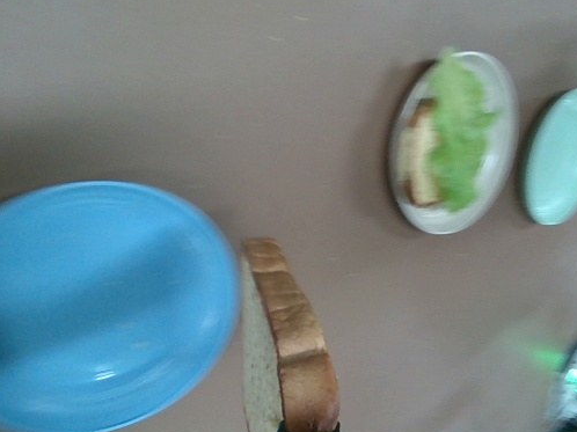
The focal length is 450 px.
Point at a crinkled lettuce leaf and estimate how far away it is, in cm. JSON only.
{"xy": [462, 123], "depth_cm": 45.8}
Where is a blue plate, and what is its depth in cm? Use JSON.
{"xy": [99, 285], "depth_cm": 33.2}
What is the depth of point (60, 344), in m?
0.329
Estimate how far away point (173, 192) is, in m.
0.350
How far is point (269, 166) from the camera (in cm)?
39.4
